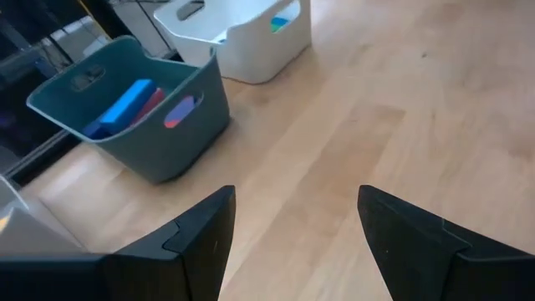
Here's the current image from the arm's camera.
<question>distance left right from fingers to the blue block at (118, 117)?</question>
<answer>Taken left-right from the claw, the blue block at (118, 117) is located 17.2 centimeters left.</answer>
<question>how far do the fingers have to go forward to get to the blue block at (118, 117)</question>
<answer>The approach-axis offset between the TCP and the blue block at (118, 117) is 18.5 centimeters.</answer>
